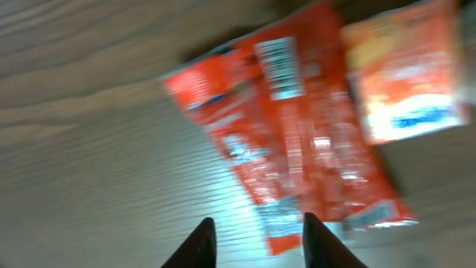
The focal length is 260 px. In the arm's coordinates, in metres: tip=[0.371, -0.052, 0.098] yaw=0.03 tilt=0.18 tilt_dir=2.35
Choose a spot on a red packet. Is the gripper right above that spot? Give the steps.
Red packet: at (303, 137)
Where the gripper would land: (269, 161)
Error right in the picture ≈ 0.022 m
Error up in the picture ≈ 0.017 m
Picture right, in the arm's axes = (cos(yaw), sin(yaw)) = (cos(0.03), sin(0.03)) = (1.000, 0.030)
Picture up, in the arm's axes = (-sin(yaw), cos(yaw)) = (-0.030, 1.000)
Move = error right × picture right + error up × picture up = 0.022 × (1.000, 0.030) + 0.017 × (-0.030, 1.000) = (0.021, 0.018) m
New position = tip + move = (0.371, -0.052) + (0.021, 0.018) = (0.392, -0.034) m
Length of the move = √(0.021² + 0.018²) = 0.028 m
Lined up (within 0.02 m)? 0.028 ≥ 0.02, so no
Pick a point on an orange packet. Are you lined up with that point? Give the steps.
Orange packet: at (403, 72)
Where the gripper would land: (269, 161)
Error right in the picture ≈ 0.074 m
Error up in the picture ≈ 0.058 m
Picture right, in the arm's axes = (cos(yaw), sin(yaw)) = (cos(0.03), sin(0.03)) = (1.000, 0.030)
Picture up, in the arm's axes = (-sin(yaw), cos(yaw)) = (-0.030, 1.000)
Move = error right × picture right + error up × picture up = 0.074 × (1.000, 0.030) + 0.058 × (-0.030, 1.000) = (0.072, 0.060) m
New position = tip + move = (0.371, -0.052) + (0.072, 0.060) = (0.443, 0.008) m
Length of the move = √(0.072² + 0.060²) = 0.094 m
Lined up (within 0.02 m)? 0.094 ≥ 0.02, so no
